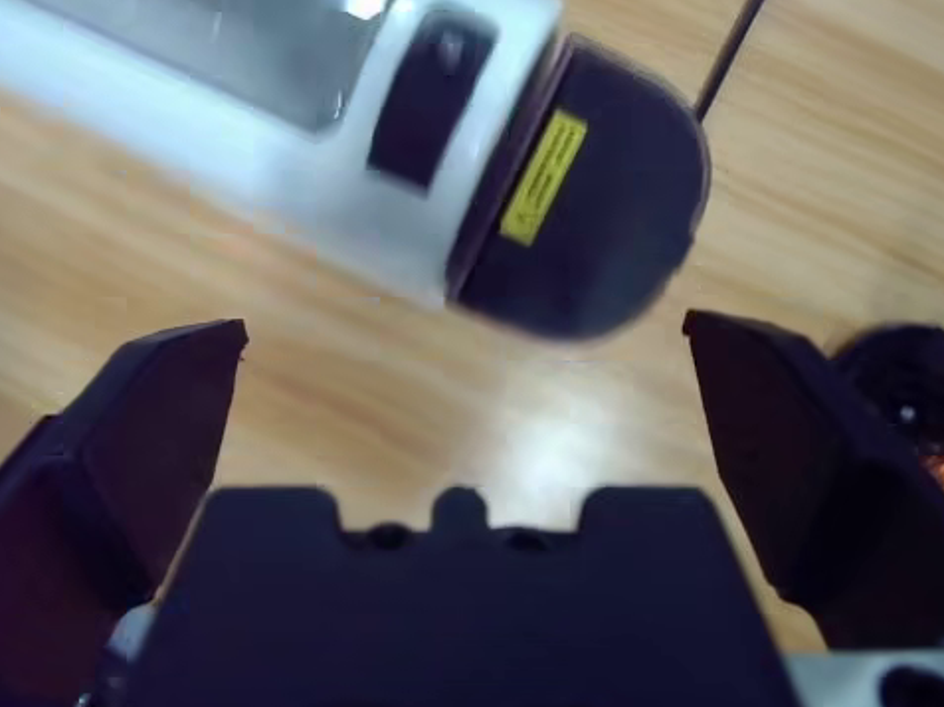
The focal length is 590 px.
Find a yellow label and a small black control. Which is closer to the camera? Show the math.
Yellow label: pixel (565, 135), depth ~ 20.6 cm
Small black control: pixel (450, 50), depth ~ 15.4 cm
Comparison: 15.4 < 20.6
Closer: small black control
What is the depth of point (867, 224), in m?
0.365
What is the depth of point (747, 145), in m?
0.364
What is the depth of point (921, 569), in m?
0.065
